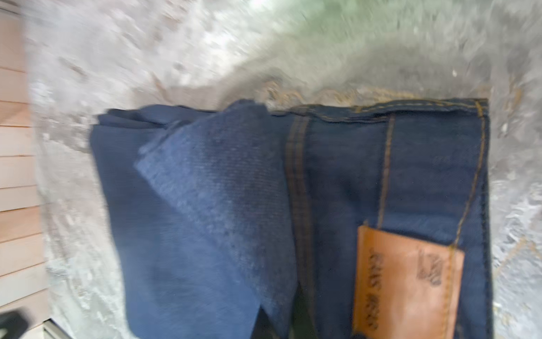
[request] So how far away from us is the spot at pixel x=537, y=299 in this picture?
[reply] 120 millimetres.
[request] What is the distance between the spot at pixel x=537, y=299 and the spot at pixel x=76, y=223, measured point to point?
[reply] 600 millimetres.
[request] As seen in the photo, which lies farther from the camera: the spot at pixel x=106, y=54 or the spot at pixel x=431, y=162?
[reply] The spot at pixel x=106, y=54.
